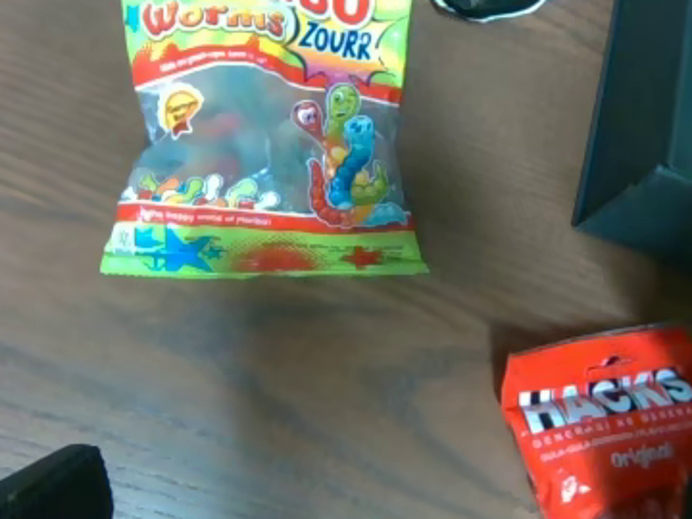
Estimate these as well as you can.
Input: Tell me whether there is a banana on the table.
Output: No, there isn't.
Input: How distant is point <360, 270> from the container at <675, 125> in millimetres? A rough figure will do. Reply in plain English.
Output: The Euclidean distance from the container at <675, 125> to point <360, 270> measures 151 millimeters.
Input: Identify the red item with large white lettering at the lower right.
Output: A packet of Hacks sweets
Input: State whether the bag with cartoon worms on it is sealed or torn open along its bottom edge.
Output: Sealed
